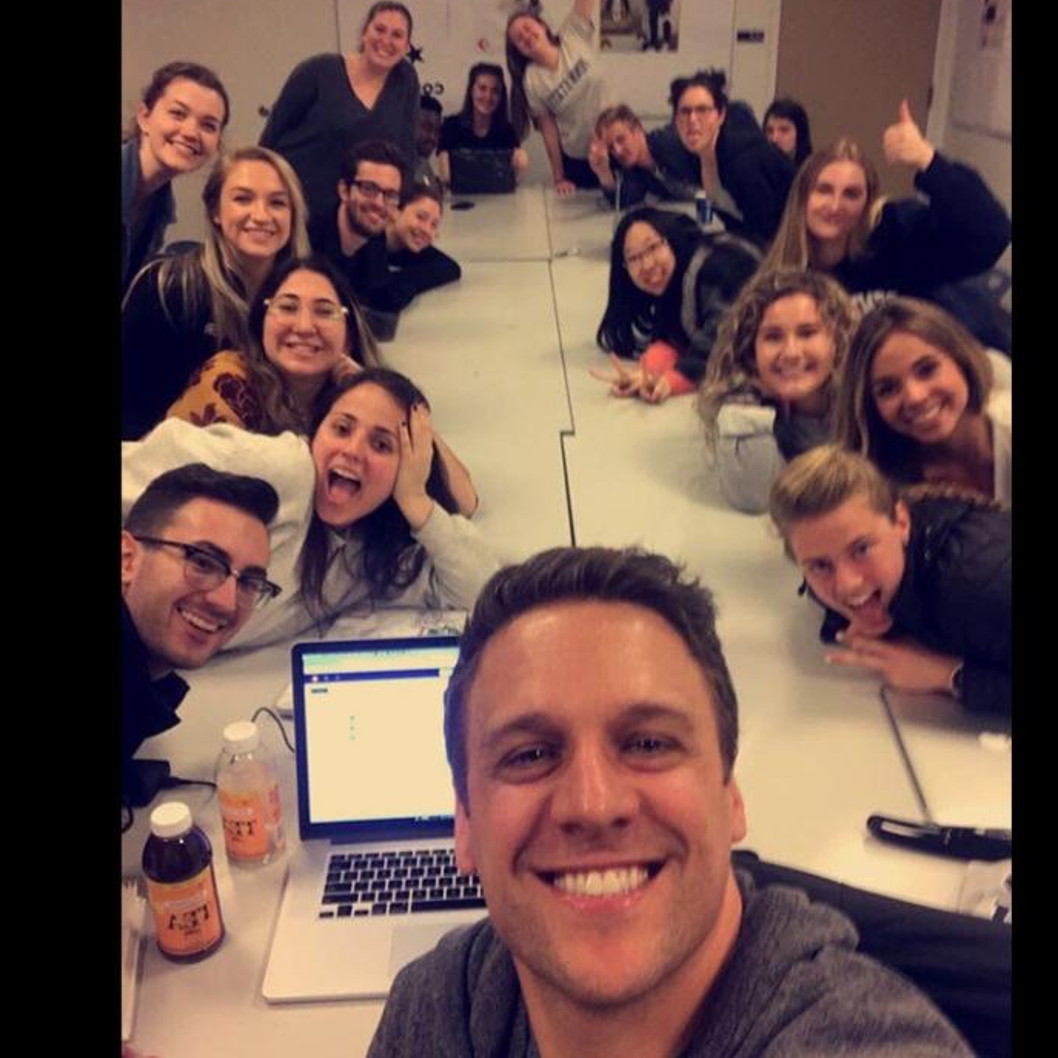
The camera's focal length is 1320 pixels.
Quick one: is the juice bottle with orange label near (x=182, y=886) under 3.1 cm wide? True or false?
false
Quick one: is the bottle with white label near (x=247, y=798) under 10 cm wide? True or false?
true
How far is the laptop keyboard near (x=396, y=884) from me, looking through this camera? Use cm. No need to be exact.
138 cm.
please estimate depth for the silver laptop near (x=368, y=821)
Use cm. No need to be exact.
It's 141 cm away.
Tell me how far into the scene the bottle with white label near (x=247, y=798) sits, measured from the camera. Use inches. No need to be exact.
About 54 in.
